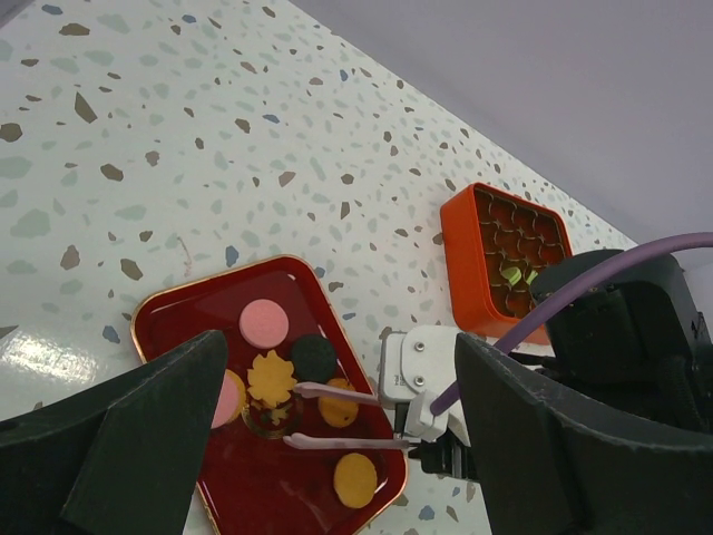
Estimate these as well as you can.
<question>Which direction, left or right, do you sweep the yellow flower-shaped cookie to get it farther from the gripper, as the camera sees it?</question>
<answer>Left.</answer>
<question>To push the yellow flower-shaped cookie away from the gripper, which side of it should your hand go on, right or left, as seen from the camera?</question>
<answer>Right.</answer>
